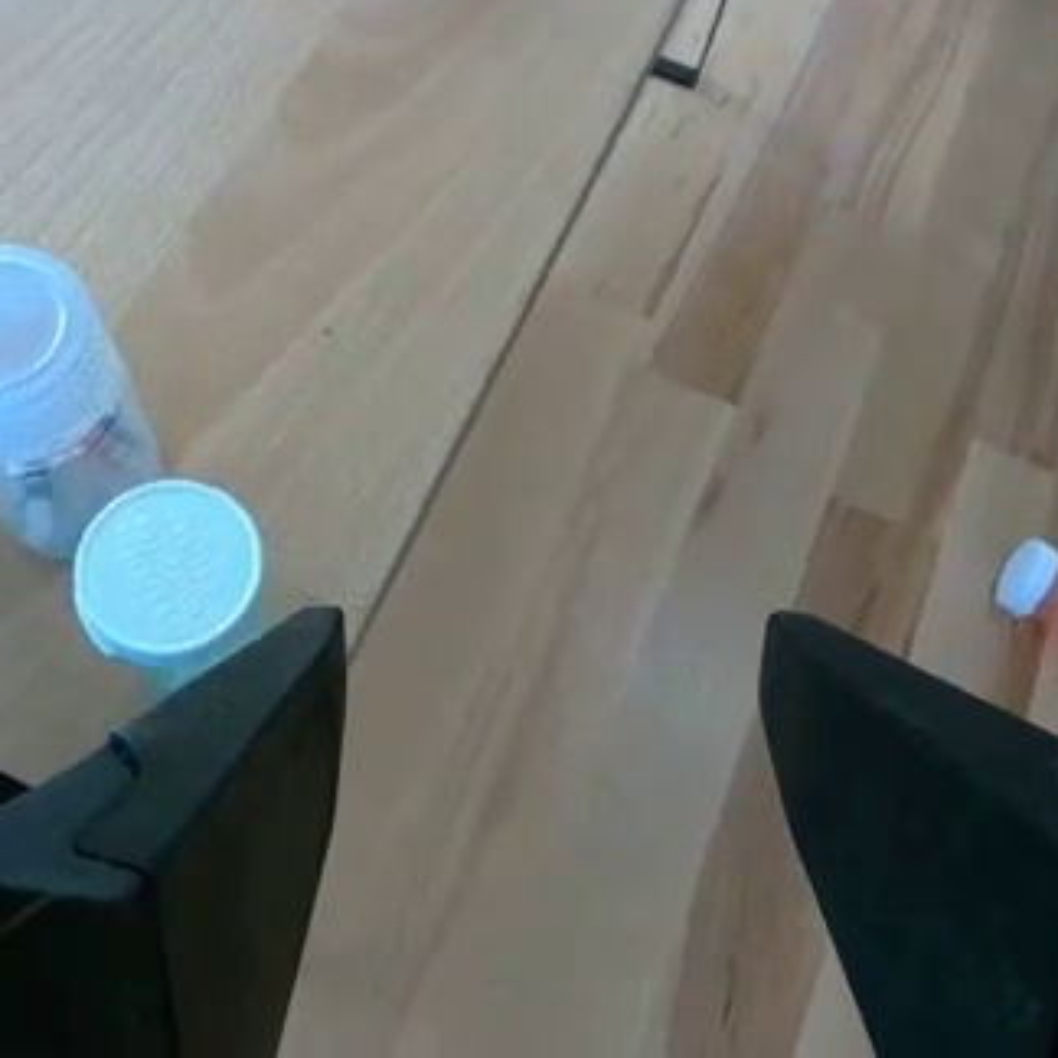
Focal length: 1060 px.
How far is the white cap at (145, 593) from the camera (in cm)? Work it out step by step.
Physical size ≈ 2.7 cm
Opposite edges: (87, 633), (253, 522)
Size in pixels = √((253 − 87)² + (633 − 522)²) = 200 px
Distance from the camera = focal length × physical size / size in pixels = 1060 × 2.7 / 200 = 14.3 cm
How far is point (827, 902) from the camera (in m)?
0.091
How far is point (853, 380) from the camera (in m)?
0.417
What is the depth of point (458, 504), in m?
0.381
